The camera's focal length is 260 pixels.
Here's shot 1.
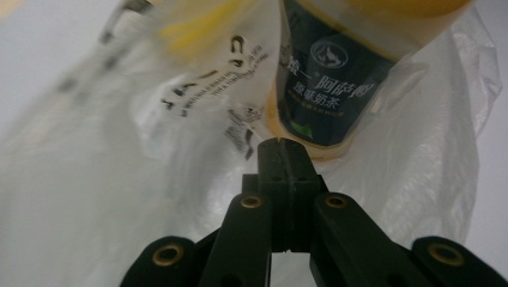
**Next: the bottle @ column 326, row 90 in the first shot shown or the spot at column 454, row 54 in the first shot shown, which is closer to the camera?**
bottle @ column 326, row 90 in the first shot shown

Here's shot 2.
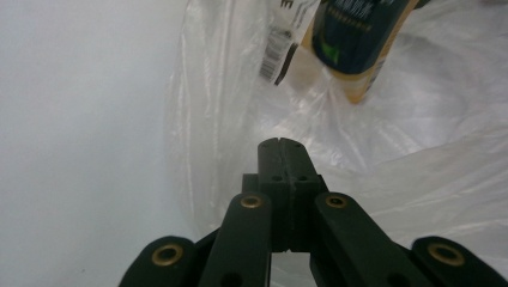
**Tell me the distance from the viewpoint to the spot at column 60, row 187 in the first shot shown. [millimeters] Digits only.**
166

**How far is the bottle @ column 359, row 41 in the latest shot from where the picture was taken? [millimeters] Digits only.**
153

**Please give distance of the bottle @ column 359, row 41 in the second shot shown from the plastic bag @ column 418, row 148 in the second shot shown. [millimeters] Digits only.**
93

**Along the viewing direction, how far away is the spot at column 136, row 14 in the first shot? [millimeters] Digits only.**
207

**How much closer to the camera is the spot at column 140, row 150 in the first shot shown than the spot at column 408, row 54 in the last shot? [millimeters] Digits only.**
66

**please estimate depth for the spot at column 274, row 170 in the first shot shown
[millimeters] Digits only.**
88

